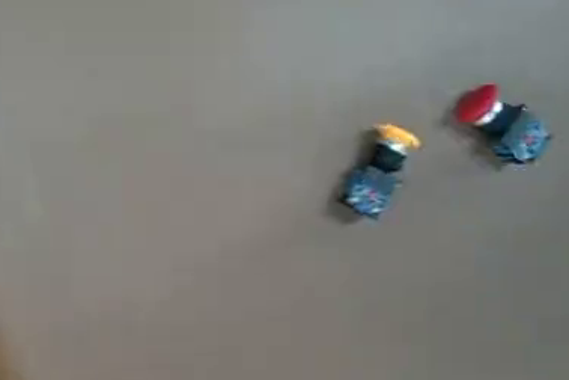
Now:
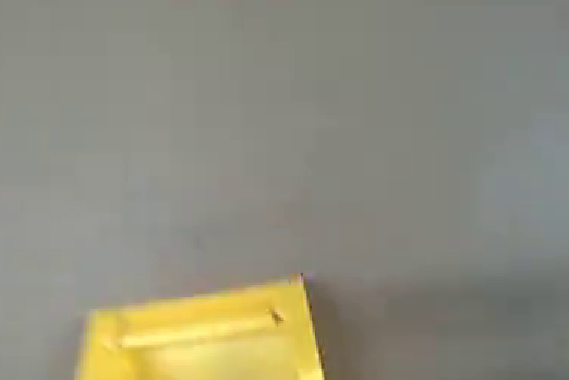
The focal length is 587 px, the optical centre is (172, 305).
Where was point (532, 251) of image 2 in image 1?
[54, 225]
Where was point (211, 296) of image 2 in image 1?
out of view
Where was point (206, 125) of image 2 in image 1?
out of view
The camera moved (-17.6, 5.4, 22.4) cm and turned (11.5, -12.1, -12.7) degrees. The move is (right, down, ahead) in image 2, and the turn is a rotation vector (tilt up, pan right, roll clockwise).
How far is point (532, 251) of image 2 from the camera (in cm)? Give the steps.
Match in image 1: (54, 225)
Lens distortion: small
With the camera's turn undone = (54, 225) rotated by (-11.5, 12.1, 12.7) degrees = (186, 333)
Parallax in x = 186 - 532 = -346 px
Pixels from centre = 186 - 172 = 14 px
Depth = (focal length · move right - pixels from centre · move ahead) / parallax = (587 · (-17.6) - 14 · 22.4) / (-346) = (-10331.2 - 313.6) / (-346) = -10644.8 / (-346) = 30.8 cm
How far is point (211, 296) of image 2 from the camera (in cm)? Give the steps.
Match in image 1: out of view, so can't triangulate
Depth by eye ≈ 33.1 cm
